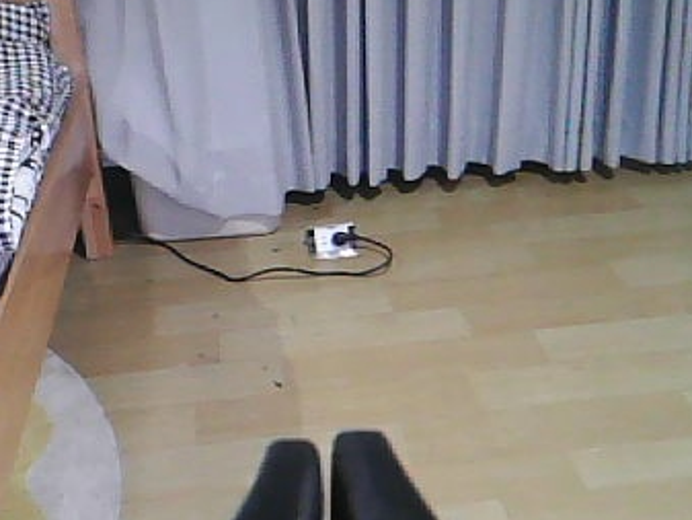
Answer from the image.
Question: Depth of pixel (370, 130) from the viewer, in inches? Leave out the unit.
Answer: 99.0

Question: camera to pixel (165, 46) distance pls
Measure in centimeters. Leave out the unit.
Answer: 219.7

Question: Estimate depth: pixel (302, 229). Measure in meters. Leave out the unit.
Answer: 2.468

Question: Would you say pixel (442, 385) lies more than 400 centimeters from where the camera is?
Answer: No.

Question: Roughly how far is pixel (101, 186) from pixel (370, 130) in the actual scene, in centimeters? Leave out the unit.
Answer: 67.3

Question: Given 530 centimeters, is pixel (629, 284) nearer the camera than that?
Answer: Yes.

